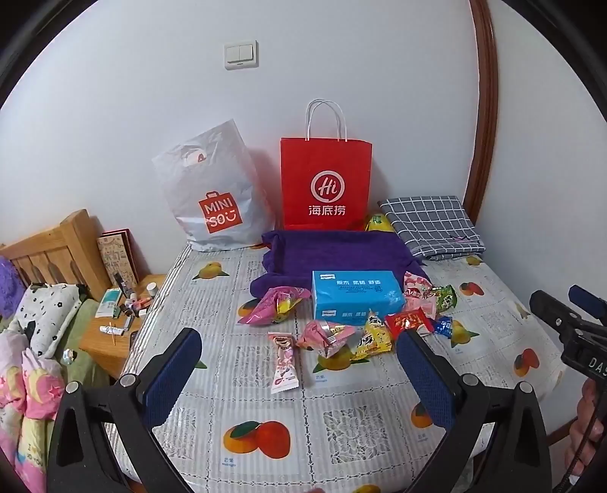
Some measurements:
(1) Check which of the white plastic bag @ (x=213, y=190) and the blue tissue pack @ (x=357, y=300) is farther from the camera.
Options: the white plastic bag | the blue tissue pack
Solution: the white plastic bag
(2) in the picture how much farther away the red paper bag @ (x=325, y=182) is than the yellow pouch @ (x=373, y=338)
Options: 3.9 inches | 2.6 inches | 6.0 inches | 9.2 inches
Solution: 9.2 inches
(3) How far off is the long pink packet @ (x=283, y=362) from whoever took this picture?
Options: 19.6 inches | 11.9 inches | 32.3 inches
Solution: 11.9 inches
(4) Guess how far the purple cloth basket @ (x=334, y=254) is from the lens.
Options: 41.6 inches | 22.6 inches | 12.3 inches
Solution: 22.6 inches
(5) Which object lies further away from the lens, the pink pouch @ (x=274, y=305) or the folded grey checked cloth @ (x=433, y=224)?
Options: the pink pouch | the folded grey checked cloth
Solution: the folded grey checked cloth
